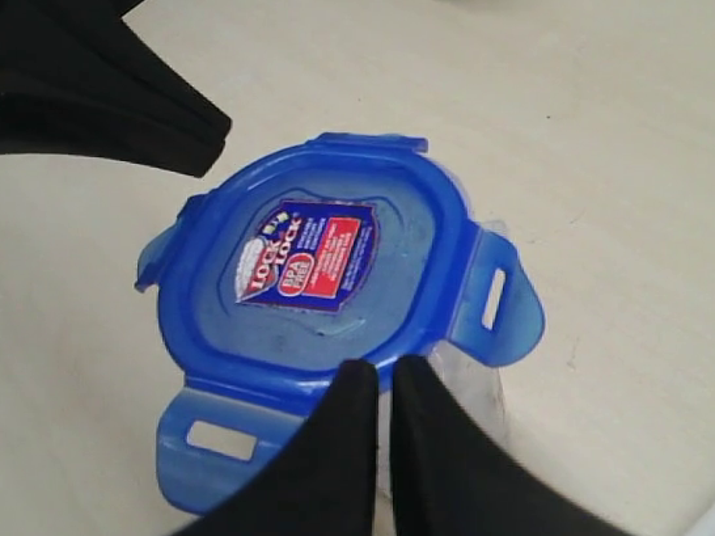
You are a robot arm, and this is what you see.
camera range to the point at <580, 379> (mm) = 325
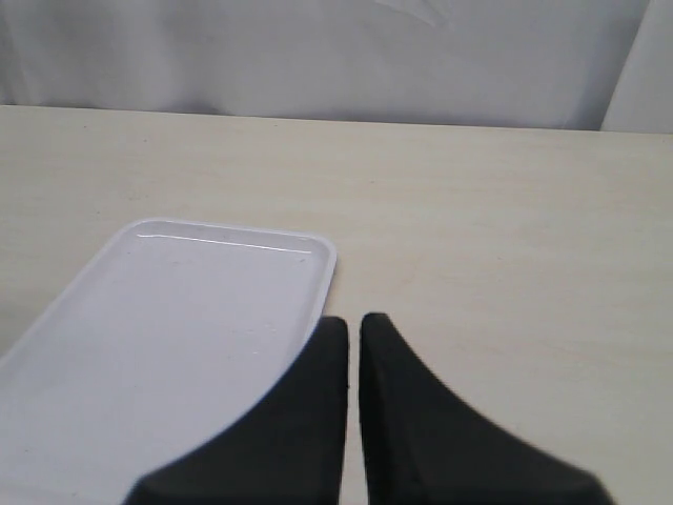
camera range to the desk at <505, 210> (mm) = 519
